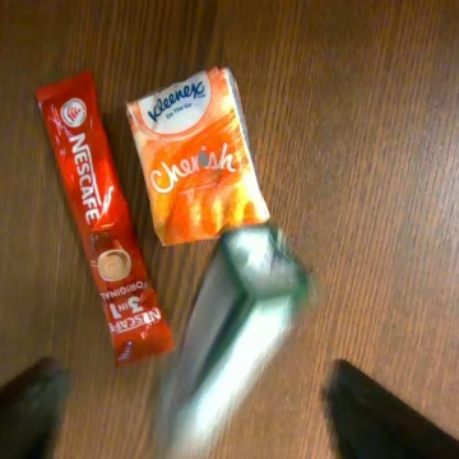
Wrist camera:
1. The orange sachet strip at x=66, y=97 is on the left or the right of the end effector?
Left.
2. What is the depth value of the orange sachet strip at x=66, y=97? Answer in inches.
About 9 inches.
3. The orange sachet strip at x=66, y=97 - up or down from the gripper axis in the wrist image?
Up.
